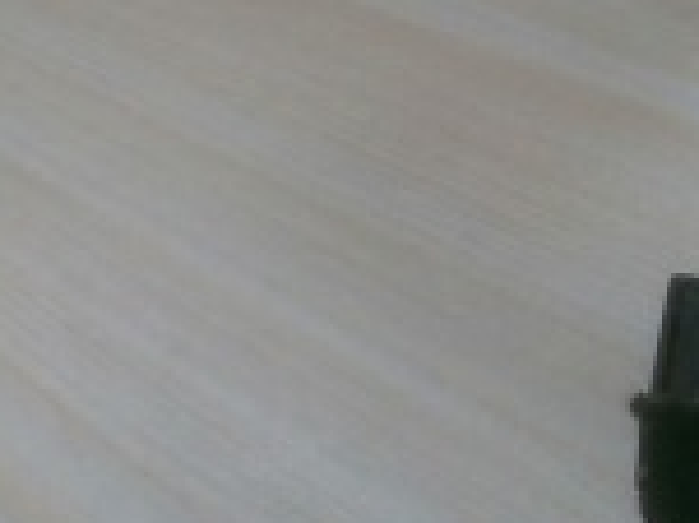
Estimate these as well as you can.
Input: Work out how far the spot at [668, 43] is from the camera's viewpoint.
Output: The scene depth at the spot at [668, 43] is 0.226m.
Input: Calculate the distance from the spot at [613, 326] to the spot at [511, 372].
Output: The distance separating the spot at [613, 326] and the spot at [511, 372] is roughly 0.020m.
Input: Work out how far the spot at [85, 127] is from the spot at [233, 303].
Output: From the spot at [85, 127] to the spot at [233, 303] it is 0.060m.
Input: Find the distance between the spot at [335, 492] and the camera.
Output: The spot at [335, 492] has a depth from the camera of 0.162m.
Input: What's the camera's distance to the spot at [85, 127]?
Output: The spot at [85, 127] is at a depth of 0.215m.
